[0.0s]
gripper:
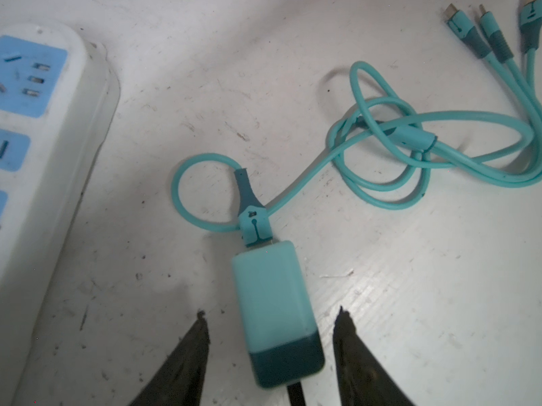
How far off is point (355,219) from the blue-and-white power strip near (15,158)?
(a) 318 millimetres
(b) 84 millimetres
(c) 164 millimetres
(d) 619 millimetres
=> c
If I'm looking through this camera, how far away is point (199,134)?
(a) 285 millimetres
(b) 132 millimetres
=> b
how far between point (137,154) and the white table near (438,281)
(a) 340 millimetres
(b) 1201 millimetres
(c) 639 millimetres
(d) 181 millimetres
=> d
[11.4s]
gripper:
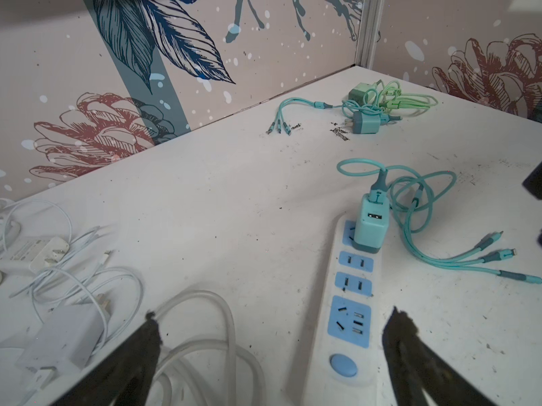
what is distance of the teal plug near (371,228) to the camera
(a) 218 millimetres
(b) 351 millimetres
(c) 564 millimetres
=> a
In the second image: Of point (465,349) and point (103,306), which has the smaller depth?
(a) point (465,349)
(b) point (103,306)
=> a
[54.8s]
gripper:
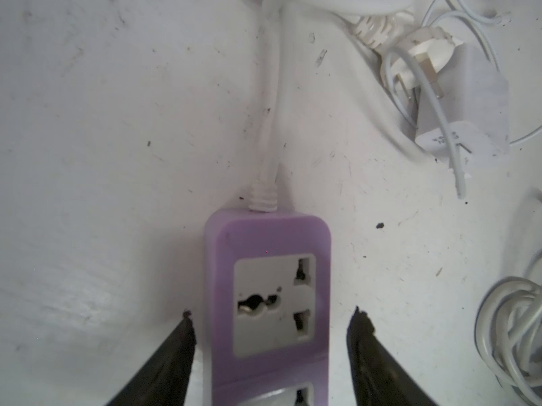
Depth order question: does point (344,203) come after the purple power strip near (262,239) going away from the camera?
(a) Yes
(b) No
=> a
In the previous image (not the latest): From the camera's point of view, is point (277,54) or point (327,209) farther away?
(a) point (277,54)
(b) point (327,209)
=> a
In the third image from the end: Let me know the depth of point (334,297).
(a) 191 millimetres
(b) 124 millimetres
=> b
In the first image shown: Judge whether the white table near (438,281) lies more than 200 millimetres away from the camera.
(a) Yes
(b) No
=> b
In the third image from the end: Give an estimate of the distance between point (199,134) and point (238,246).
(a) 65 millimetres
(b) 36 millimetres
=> a
